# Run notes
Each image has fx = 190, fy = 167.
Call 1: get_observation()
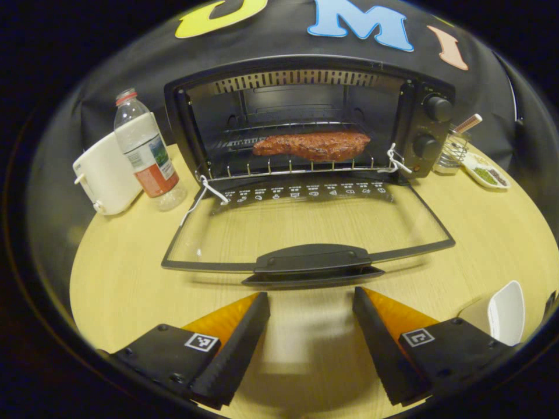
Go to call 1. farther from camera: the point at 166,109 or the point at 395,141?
The point at 395,141.
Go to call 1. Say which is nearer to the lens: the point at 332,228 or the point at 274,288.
The point at 274,288.
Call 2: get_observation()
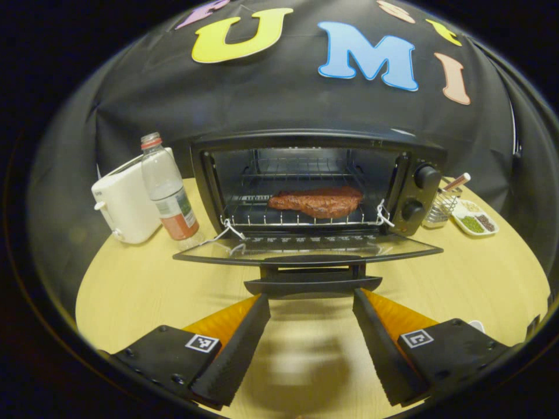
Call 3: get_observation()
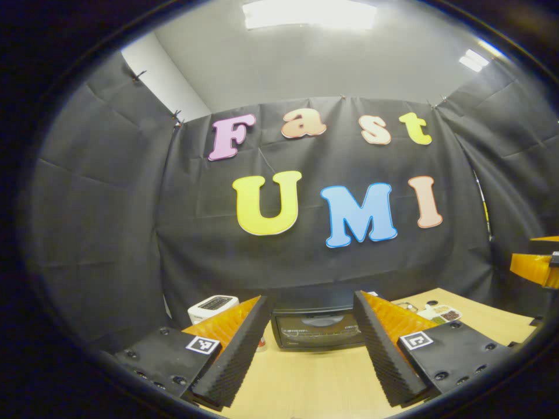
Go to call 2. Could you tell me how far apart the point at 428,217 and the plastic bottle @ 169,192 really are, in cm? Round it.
49 cm.
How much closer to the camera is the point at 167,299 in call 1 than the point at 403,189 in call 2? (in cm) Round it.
6 cm.
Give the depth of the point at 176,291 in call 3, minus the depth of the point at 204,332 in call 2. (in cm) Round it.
76 cm.
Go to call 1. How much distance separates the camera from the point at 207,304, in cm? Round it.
15 cm.
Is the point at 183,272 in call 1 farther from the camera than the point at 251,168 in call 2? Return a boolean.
False
